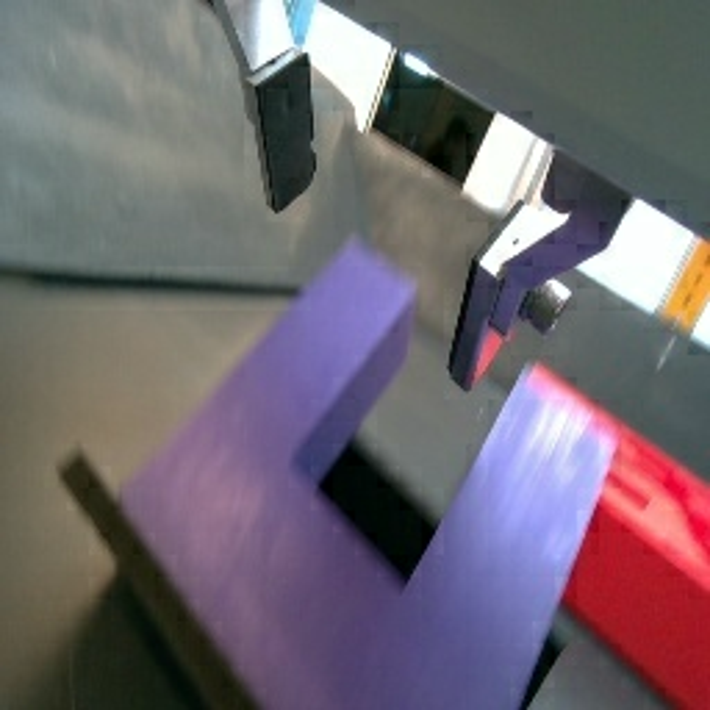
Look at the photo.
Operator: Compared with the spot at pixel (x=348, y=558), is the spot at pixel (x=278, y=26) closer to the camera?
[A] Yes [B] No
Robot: [B]
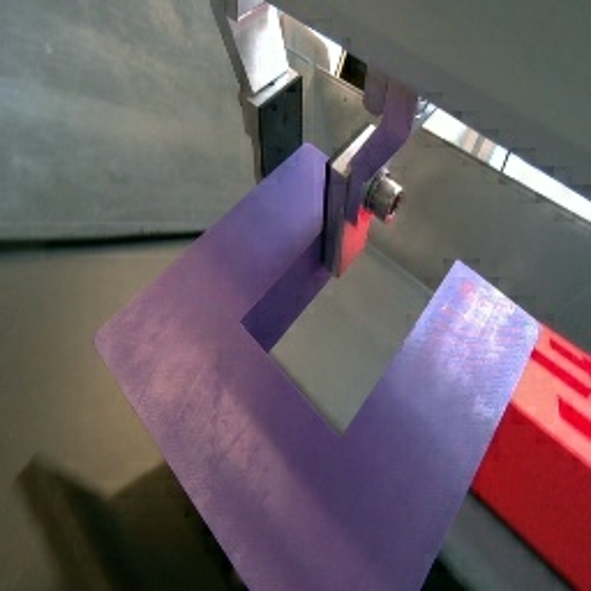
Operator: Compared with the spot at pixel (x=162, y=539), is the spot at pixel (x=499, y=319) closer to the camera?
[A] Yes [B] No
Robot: [B]
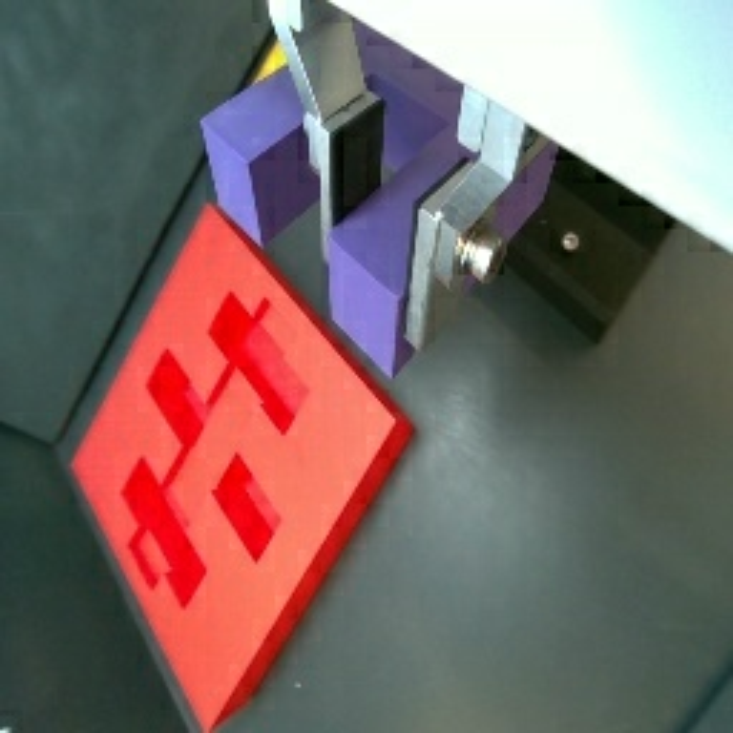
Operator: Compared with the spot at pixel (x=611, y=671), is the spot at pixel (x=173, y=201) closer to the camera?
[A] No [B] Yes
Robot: [A]
